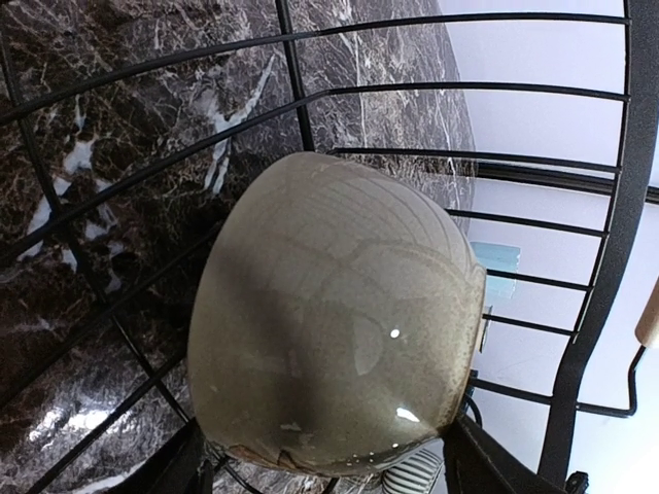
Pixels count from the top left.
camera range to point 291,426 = 3 inches
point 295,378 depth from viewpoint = 3 inches
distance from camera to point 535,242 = 27 inches
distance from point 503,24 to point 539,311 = 22 inches
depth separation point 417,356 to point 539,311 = 22 inches
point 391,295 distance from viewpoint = 3 inches
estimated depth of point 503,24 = 15 inches
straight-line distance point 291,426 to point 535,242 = 31 inches
